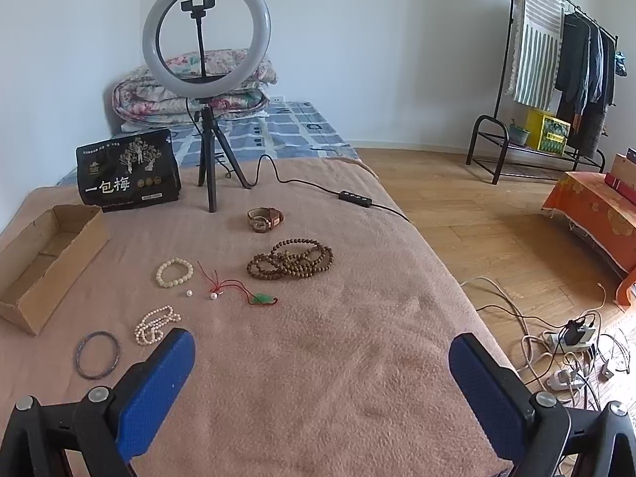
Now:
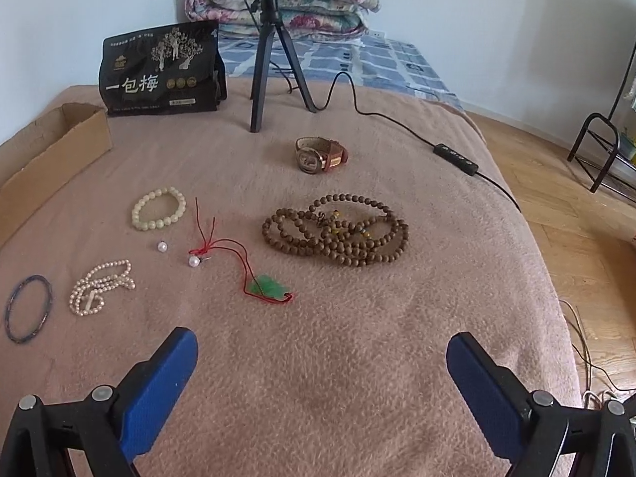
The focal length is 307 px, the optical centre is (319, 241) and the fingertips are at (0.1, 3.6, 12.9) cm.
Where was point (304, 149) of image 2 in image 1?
[254, 217]
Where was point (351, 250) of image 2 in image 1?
[302, 268]
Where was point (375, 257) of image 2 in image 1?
[316, 269]
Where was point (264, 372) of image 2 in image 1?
[275, 339]
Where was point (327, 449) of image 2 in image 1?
[323, 365]
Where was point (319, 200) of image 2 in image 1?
[275, 246]
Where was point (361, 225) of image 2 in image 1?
[303, 255]
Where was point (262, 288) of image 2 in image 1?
[260, 299]
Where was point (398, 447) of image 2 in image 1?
[360, 356]
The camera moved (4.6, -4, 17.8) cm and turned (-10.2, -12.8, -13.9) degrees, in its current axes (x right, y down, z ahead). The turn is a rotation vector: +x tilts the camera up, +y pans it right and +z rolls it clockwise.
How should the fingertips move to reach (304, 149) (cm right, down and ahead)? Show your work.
In image 1: (254, 217)
Lens distortion: small
Corrected for the turn = (254, 217) rotated by (10.2, 12.8, 13.9) degrees = (337, 155)
Parallax in x = 337 − 304 = 33 px
Pixels from centre = 337 − 319 = 18 px
Depth = (focal length × move right − pixels from centre × move ahead) ÷ parallax = (307 × 4.6 − 18 × 17.8) ÷ 33 = (1412.2 − 320.4) ÷ 33 = 1091.8 ÷ 33 = 33.1 cm
Right of the camera ≈ -1.7 cm
Down from the camera ≈ -10.3 cm
Offset = (right, down, depth) − fingertips = (-1.7, -10.3, 33.1) − (0.1, 3.6, 12.9) = (-1.8, -13.9, 20.2) cm
Is that point where the fingertips would close? no
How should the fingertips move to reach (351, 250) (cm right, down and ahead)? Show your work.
In image 1: (302, 268)
Lens distortion: small
Corrected for the turn = (302, 268) rotated by (10.2, 12.8, 13.9) degrees = (371, 217)
Parallax in y = 217 − 250 = -33 px
Pixels from centre = 217 − 241 = -24 px
Depth = (focal length × move down − pixels from centre × move ahead) ÷ parallax = (307 × (-4) − (-24) × 17.8) ÷ (-33) = (-1228 − (-427.2)) ÷ (-33) = -800.8 ÷ (-33) = 24.3 cm
Right of the camera = (x − centre x) × depth ÷ focal length = (351 − 319) × 24.3 ÷ 307 = 2.5 cm
Down from the camera = (y − centre y) × depth ÷ focal length = (250 − 241) × 24.3 ÷ 307 = 0.7 cm
Offset = (right, down, depth) − fingertips = (2.5, 0.7, 24.3) − (0.1, 3.6, 12.9) = (2.4, -2.9, 11.4) cm
Is that point where the fingertips would close? no
